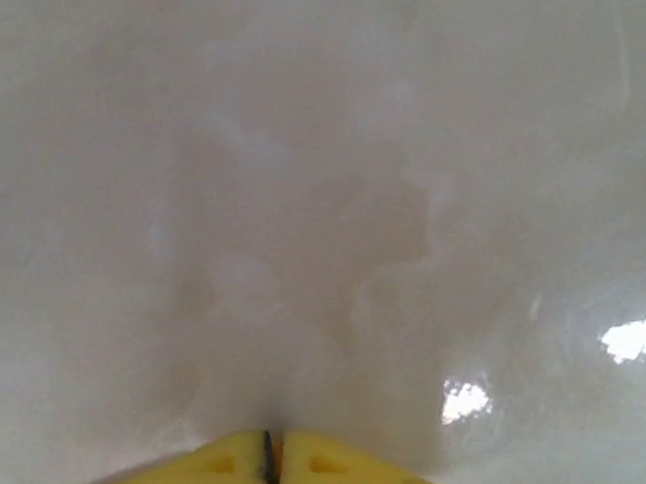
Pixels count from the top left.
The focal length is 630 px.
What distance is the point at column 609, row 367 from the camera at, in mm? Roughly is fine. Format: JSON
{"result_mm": 88}
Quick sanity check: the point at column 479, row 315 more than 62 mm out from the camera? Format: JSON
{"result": true}
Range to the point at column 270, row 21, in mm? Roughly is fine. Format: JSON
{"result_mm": 72}
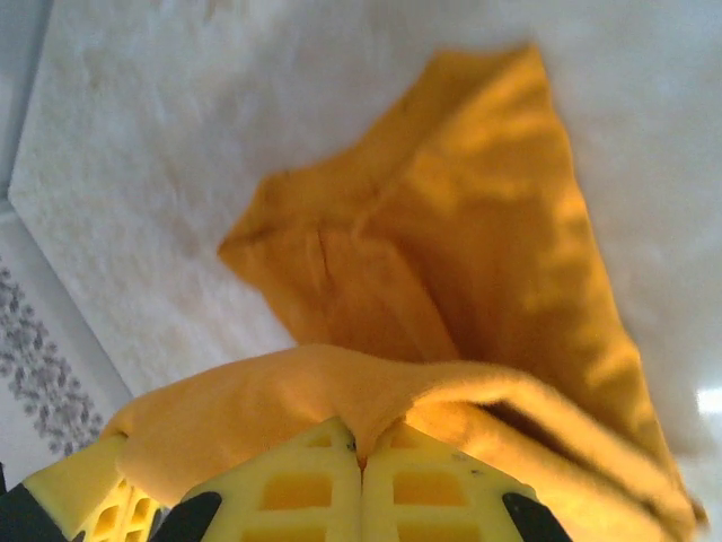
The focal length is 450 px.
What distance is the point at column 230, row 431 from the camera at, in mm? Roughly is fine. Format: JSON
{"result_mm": 134}
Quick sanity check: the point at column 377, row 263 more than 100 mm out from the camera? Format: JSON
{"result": true}
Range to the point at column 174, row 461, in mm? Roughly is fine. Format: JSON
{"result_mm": 152}
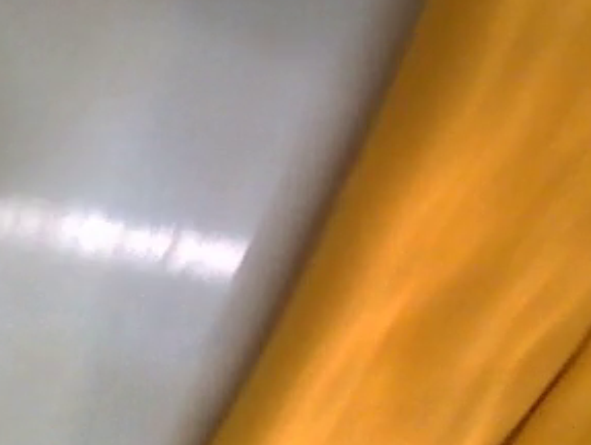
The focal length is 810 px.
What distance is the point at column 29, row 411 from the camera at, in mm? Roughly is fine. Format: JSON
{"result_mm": 138}
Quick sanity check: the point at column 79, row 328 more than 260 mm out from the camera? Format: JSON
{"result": false}
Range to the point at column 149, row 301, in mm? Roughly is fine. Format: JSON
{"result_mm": 136}
